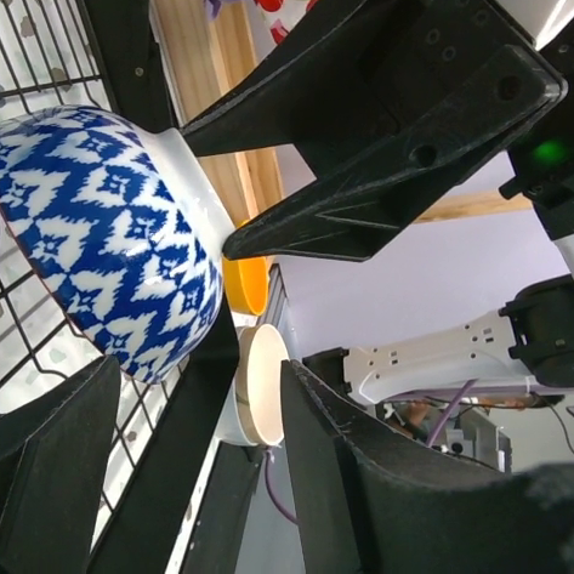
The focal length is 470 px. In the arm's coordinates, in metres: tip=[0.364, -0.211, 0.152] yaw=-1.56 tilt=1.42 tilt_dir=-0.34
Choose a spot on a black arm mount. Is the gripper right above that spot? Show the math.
Black arm mount: at (396, 89)
Spot straight below the gripper: (150, 368)
Error right in the picture ~ 0.039 m
Error up in the picture ~ 0.119 m
Picture right, in the arm's axes = (cos(yaw), sin(yaw)) = (cos(-1.56), sin(-1.56)) = (0.011, -1.000)
Picture up, in the arm's axes = (-sin(yaw), cos(yaw)) = (1.000, 0.011)
Move = error right * picture right + error up * picture up = 0.039 * (0.011, -1.000) + 0.119 * (1.000, 0.011) = (0.119, -0.038) m
New position = tip + move = (0.364, -0.211) + (0.119, -0.038) = (0.483, -0.249) m
Length of the move = sqrt(0.119**2 + (-0.038)**2) = 0.125 m
Lined up (within 0.02 m)? 0.125 >= 0.02, so no
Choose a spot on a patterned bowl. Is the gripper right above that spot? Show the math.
Patterned bowl: at (111, 206)
Spot straight below the gripper: (150, 368)
Error right in the picture ~ -0.036 m
Error up in the picture ~ 0.040 m
Picture right, in the arm's axes = (cos(yaw), sin(yaw)) = (cos(-1.56), sin(-1.56)) = (0.011, -1.000)
Picture up, in the arm's axes = (-sin(yaw), cos(yaw)) = (1.000, 0.011)
Move = error right * picture right + error up * picture up = -0.036 * (0.011, -1.000) + 0.040 * (1.000, 0.011) = (0.040, 0.036) m
New position = tip + move = (0.364, -0.211) + (0.040, 0.036) = (0.404, -0.175) m
Length of the move = sqrt(0.040**2 + 0.036**2) = 0.054 m
Lined up (within 0.02 m)? 0.054 >= 0.02, so no
